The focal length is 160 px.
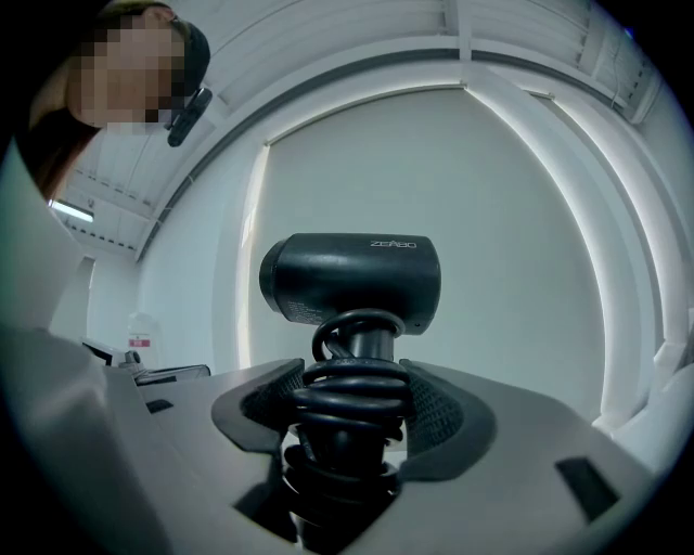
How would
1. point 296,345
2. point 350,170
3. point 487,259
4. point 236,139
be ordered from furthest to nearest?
point 236,139 → point 350,170 → point 296,345 → point 487,259

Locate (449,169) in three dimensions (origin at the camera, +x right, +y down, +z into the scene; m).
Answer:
(0.435, -0.462, 0.565)

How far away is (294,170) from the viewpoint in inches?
34.08

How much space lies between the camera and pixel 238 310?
2.206 ft

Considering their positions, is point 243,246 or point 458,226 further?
point 243,246

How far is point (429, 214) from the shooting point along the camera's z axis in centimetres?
54.9

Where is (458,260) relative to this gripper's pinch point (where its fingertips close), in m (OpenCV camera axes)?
(0.370, -0.106, 0.375)

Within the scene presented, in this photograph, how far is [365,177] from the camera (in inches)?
26.90

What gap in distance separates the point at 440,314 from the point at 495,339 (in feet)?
0.652

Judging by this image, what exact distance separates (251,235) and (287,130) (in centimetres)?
98.4

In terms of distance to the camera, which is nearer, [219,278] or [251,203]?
[219,278]

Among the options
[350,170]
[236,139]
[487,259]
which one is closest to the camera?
[487,259]

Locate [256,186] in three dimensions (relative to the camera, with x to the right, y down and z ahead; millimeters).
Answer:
(-607, -594, 920)

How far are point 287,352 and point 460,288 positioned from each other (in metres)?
0.656

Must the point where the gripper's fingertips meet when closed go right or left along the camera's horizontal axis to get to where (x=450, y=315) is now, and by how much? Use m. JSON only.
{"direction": "right", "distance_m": 0.322}

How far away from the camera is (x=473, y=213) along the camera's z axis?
498 millimetres

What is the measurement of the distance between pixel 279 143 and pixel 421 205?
1265 mm

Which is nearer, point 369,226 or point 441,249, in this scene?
point 441,249

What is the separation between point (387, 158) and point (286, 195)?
0.559 meters

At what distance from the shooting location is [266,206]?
0.849m

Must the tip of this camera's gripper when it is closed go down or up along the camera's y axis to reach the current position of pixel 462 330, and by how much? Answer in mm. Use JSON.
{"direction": "down", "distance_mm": 111}

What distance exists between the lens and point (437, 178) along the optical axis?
1.882ft

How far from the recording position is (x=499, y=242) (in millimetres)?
446

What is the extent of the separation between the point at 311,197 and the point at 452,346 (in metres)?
0.844

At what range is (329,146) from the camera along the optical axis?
83.6 centimetres

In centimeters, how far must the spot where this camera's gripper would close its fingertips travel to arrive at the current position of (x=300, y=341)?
53.8

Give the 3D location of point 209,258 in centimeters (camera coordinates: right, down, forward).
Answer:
(-67.7, -8.9, 65.8)
